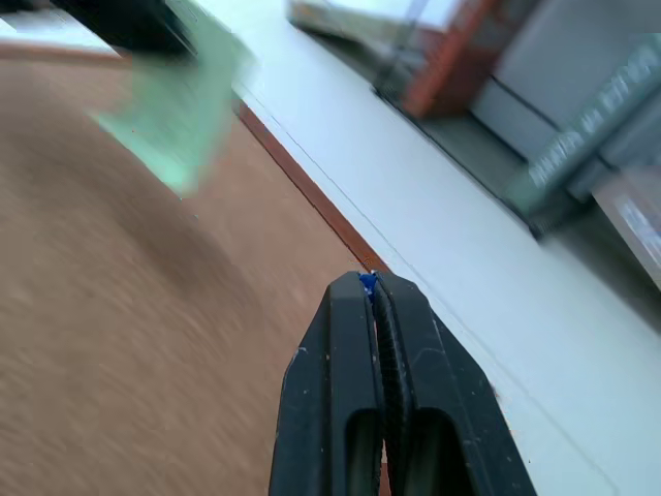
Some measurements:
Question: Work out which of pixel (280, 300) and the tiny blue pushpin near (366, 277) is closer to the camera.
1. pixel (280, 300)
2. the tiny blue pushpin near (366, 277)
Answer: 2

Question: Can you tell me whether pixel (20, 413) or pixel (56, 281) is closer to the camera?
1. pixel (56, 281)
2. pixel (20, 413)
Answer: 2

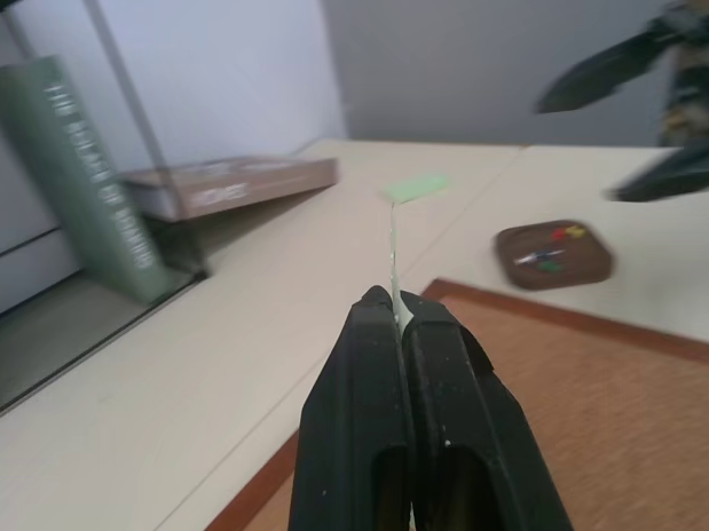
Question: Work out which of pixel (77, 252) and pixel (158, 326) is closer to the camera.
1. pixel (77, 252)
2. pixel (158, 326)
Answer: 2

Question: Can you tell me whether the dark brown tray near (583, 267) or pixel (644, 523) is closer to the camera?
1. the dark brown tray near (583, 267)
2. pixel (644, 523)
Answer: 2

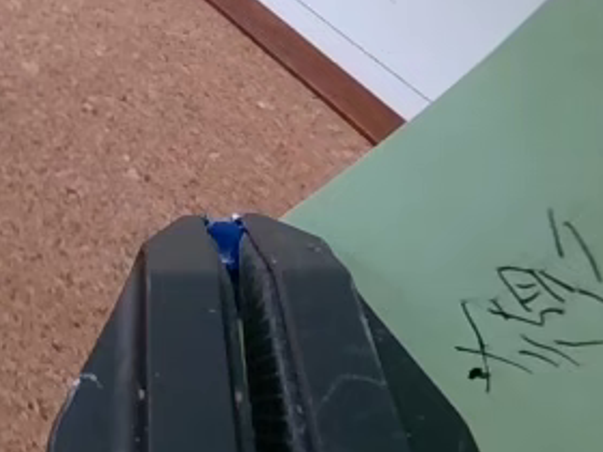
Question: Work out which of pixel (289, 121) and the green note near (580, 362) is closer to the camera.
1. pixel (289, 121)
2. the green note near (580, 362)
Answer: 2

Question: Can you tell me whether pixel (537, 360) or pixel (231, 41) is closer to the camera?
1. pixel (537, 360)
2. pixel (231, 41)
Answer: 1

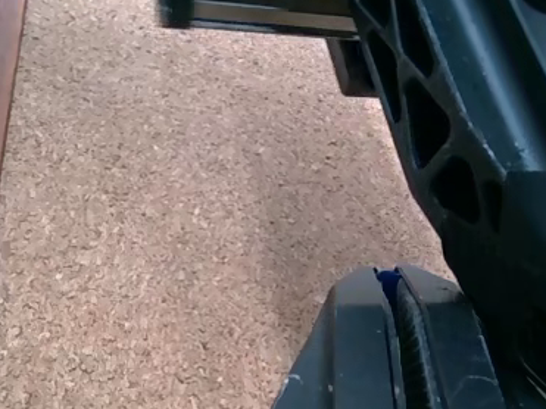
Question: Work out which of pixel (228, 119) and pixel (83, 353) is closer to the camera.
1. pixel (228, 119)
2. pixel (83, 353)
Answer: 2

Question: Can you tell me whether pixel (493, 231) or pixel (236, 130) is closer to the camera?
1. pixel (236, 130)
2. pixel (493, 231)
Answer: 2

